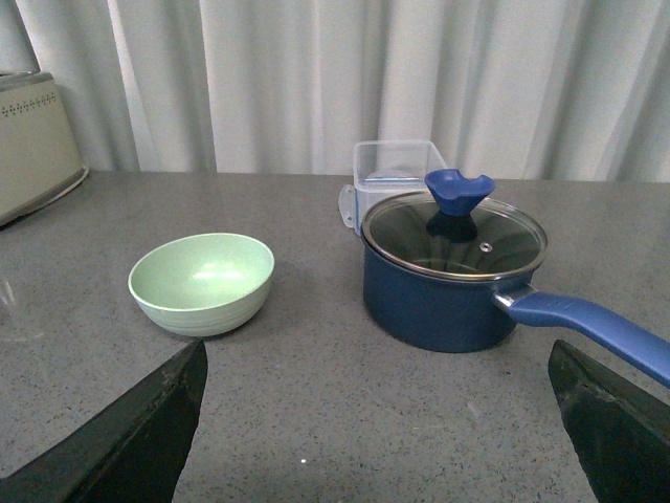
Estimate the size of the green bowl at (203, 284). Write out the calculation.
True size ~ 12.5 cm
Edges: (136, 302), (273, 268)
Size in the image = sqrt((273 - 136)**2 + (302 - 268)**2) = 141 px
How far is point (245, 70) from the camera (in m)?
0.69
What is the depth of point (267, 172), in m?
0.80
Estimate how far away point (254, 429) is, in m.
0.31
